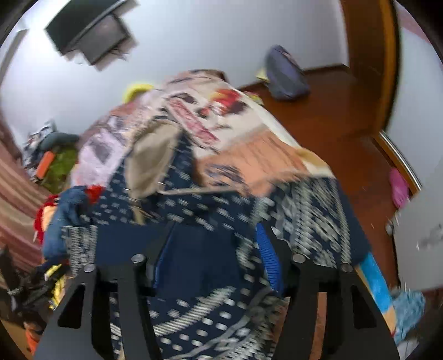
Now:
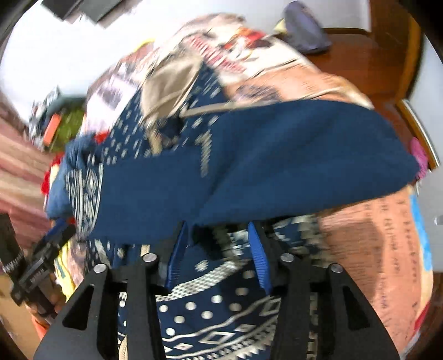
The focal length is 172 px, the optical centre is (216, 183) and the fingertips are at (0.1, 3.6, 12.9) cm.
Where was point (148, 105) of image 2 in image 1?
[132, 181]
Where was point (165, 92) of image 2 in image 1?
[146, 165]
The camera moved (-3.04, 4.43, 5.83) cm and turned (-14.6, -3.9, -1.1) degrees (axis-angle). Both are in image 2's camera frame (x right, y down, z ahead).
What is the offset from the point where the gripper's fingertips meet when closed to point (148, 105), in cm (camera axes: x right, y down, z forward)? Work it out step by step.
Match in image 1: (132, 181)
Lens distortion: too large to triangulate
Depth by eye ≈ 26.2 cm
Right of the camera ≈ -11.9 cm
Down from the camera ≈ -13.6 cm
From the fingertips = (right, down, depth) - fingertips = (-11.9, -13.6, 26.2) - (0.1, 3.6, 12.9) = (-12.0, -17.2, 13.3) cm
If I closed now, would that point be between the fingertips? no
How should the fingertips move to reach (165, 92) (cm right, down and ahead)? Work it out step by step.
Match in image 1: (146, 165)
Lens distortion: too large to triangulate
Depth by eye ≈ 27.2 cm
Right of the camera ≈ -9.4 cm
Down from the camera ≈ -16.6 cm
From the fingertips = (right, down, depth) - fingertips = (-9.4, -16.6, 27.2) - (0.1, 3.6, 12.9) = (-9.5, -20.2, 14.3) cm
If I closed now, would that point be between the fingertips? no
